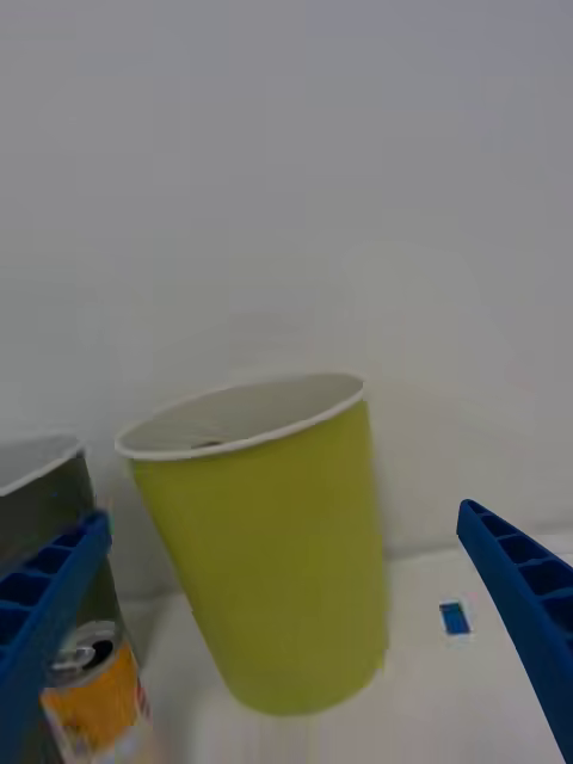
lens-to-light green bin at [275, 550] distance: 31.1 centimetres
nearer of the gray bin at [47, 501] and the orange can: the orange can
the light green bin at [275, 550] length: 28.4 centimetres
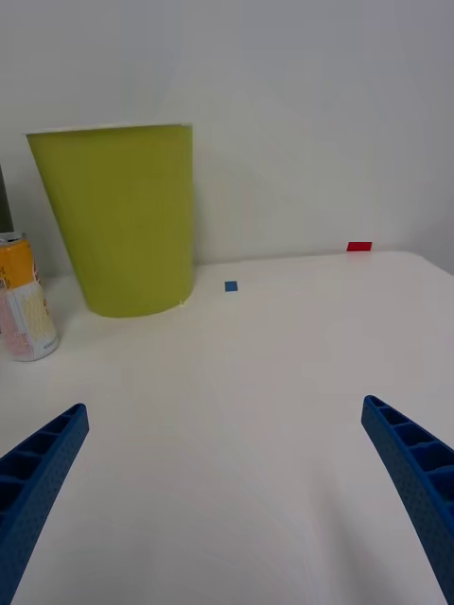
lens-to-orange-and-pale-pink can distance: 38.2 centimetres
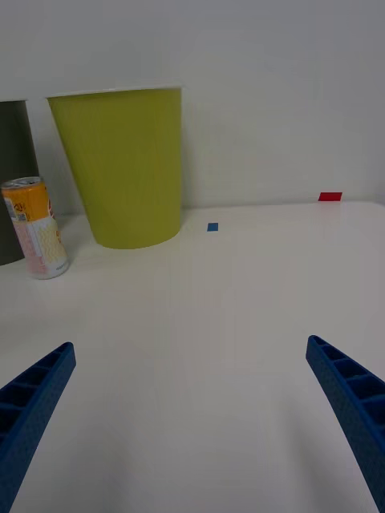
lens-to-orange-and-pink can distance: 40.9 centimetres
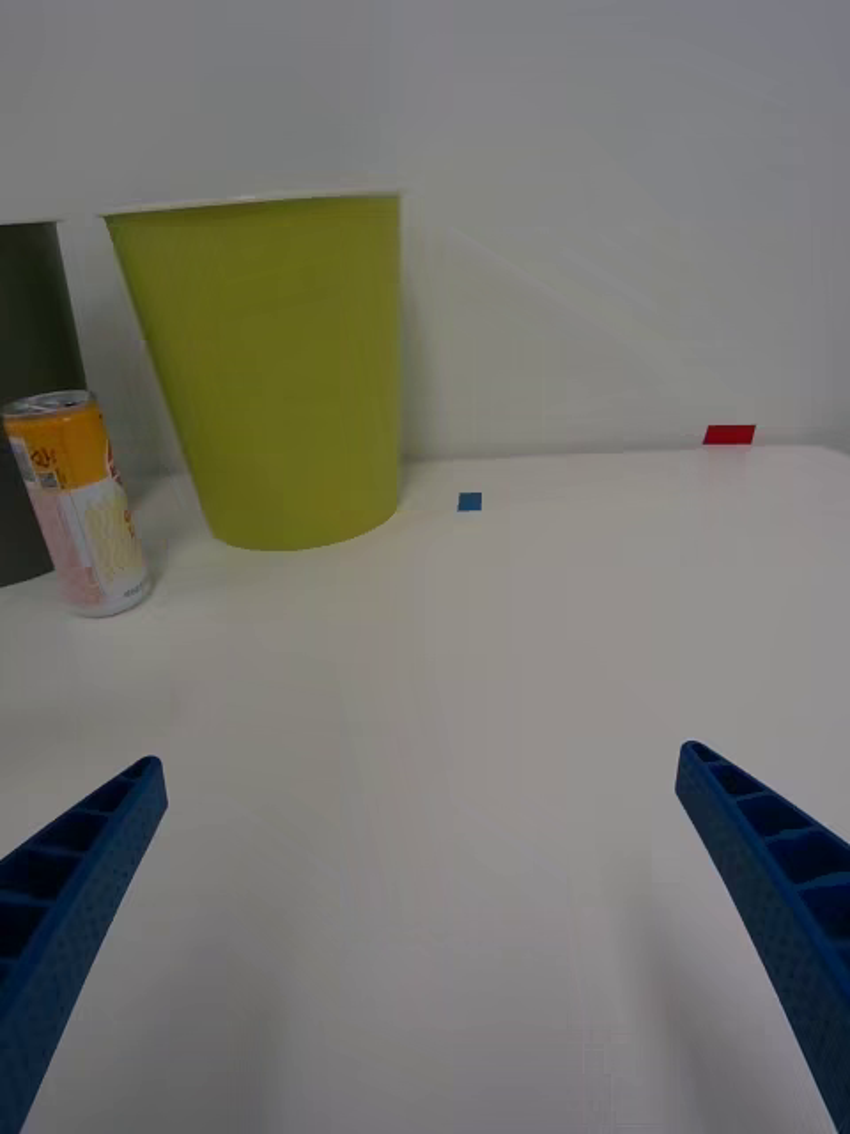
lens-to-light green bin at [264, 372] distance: 44.1 centimetres
